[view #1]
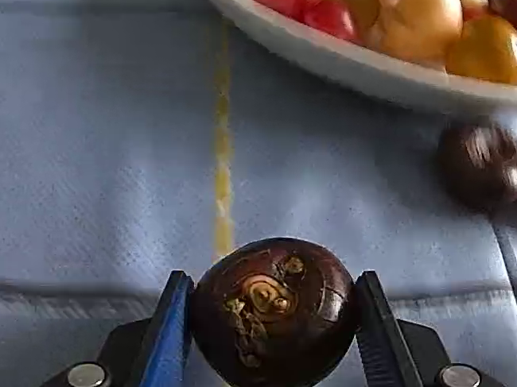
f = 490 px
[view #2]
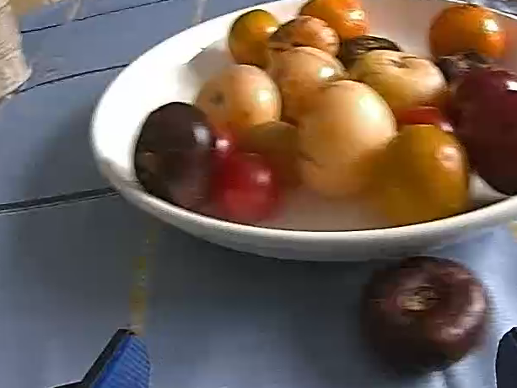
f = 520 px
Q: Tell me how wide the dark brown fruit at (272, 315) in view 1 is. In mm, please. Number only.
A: 40
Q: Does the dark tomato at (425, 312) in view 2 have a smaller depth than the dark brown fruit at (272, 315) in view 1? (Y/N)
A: N
